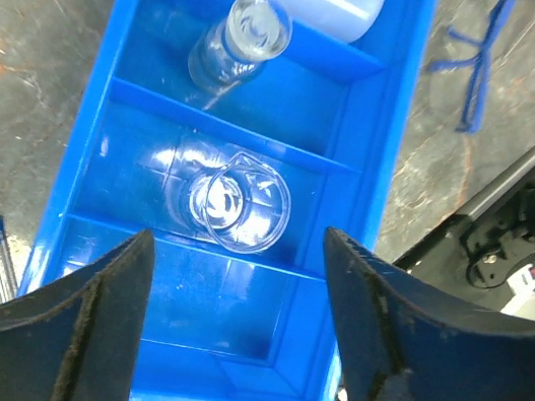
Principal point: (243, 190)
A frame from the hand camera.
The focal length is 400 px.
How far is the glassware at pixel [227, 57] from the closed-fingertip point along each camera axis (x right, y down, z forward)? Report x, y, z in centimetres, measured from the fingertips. (-0.7, -9.8, 8.7)
